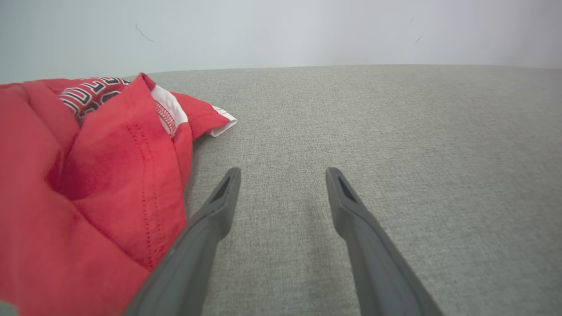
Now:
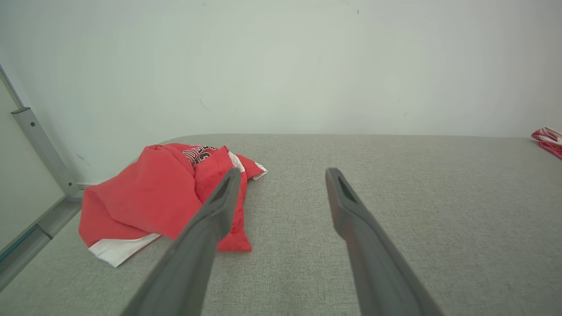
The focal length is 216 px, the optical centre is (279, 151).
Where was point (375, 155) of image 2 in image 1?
[403, 88]
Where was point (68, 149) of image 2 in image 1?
out of view
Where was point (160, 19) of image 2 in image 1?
out of view
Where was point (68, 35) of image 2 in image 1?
out of view
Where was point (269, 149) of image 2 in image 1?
[239, 87]
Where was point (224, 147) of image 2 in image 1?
[141, 78]
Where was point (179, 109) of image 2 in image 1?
[110, 43]
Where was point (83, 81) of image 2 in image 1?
out of view
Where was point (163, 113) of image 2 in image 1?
[89, 50]
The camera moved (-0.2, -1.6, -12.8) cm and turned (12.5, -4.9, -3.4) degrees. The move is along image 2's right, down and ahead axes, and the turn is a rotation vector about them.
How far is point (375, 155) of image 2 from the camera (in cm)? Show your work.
Same point in image 1: (403, 88)
Lens distortion: small
Corrected for the turn = (403, 88) rotated by (-12.5, 4.9, 3.4) degrees = (426, 143)
Shift in x = 426 - 375 = 51 px
Pixels from centre = 426 - 279 = 147 px
Depth = (focal length * move right - pixels from centre * move ahead) / shift = (216 * (-0.2) - 147 * (-12.8)) / 51 = (-43.2 - (-1881.6)) / 51 = 1838.4 / 51 = 36.0 cm
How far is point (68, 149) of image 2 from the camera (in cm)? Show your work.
Same point in image 1: out of view, so can't triangulate
Depth ~ 65.9 cm
